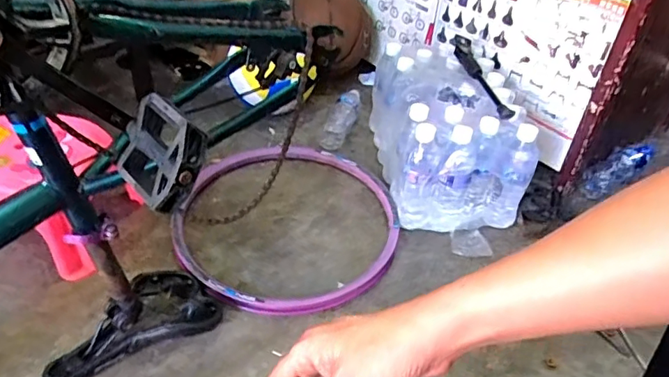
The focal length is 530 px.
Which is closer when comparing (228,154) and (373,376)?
(373,376)

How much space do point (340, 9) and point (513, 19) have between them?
0.423m

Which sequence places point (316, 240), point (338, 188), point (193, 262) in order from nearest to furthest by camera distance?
1. point (193, 262)
2. point (316, 240)
3. point (338, 188)

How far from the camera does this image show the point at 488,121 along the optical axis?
92.9 centimetres

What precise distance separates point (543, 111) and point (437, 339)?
2.934ft

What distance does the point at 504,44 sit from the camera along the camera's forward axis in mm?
1122

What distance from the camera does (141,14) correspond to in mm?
543

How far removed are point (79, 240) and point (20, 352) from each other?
271 millimetres

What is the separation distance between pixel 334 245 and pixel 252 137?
1.177ft

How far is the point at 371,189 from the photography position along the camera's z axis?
108.9 centimetres

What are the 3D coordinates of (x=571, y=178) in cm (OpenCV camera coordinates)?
(47.4, -2.0, 107.0)

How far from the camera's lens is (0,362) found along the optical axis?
772 mm

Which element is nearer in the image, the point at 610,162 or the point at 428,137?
the point at 428,137

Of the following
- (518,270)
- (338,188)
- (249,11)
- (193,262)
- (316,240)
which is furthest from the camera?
(338,188)

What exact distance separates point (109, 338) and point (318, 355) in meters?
0.526

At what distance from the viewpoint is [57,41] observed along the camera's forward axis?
472mm

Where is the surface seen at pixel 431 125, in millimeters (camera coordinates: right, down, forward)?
(163, -106, 904)

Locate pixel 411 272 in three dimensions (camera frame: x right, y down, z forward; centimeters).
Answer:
(13.7, 14.9, 95.5)

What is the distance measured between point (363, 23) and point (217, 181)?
59.0cm

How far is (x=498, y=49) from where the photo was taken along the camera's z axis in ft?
3.728

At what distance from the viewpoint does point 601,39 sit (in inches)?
37.64

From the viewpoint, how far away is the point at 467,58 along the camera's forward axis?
1.075m

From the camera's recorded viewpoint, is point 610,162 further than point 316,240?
Yes
